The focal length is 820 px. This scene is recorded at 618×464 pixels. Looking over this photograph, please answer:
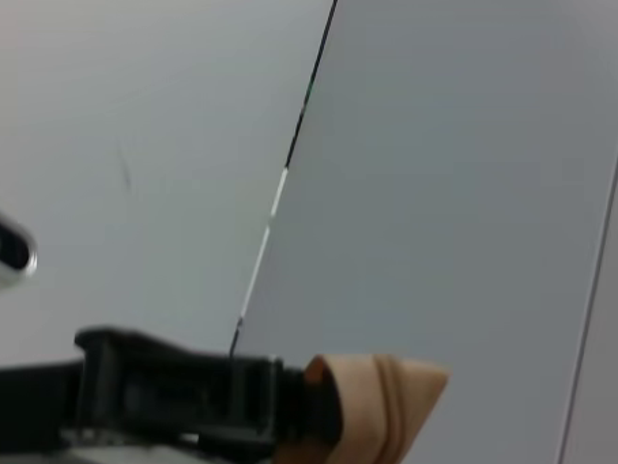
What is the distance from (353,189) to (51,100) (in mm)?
301

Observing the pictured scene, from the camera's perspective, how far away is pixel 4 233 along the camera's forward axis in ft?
0.938

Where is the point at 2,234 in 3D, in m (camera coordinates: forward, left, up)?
(0.284, 0.106, -0.001)

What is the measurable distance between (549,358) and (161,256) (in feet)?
1.360

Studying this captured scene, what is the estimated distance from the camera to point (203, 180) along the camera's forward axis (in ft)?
2.791

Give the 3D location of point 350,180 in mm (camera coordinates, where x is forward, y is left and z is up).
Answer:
(782, -40, 49)

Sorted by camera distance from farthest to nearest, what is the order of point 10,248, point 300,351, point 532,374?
point 300,351, point 532,374, point 10,248

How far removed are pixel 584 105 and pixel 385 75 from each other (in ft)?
0.751

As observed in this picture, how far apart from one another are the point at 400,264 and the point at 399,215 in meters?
0.046

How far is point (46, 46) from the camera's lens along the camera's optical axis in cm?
77.9

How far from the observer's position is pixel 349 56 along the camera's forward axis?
84.6 centimetres

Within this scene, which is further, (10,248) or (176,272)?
(176,272)

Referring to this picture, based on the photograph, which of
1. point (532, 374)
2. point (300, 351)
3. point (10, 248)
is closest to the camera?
point (10, 248)

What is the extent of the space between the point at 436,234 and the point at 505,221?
67mm

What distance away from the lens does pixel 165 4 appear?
834mm

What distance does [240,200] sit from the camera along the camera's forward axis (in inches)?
34.21

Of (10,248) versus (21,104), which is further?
(21,104)

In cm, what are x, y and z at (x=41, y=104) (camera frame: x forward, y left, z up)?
(77.6, 25.4, 12.2)

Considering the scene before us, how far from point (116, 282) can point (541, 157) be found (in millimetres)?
424

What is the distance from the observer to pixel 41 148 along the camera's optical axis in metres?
0.776

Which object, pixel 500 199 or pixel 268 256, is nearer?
pixel 500 199

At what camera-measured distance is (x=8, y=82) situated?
2.503 feet

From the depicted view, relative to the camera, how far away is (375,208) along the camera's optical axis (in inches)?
29.24
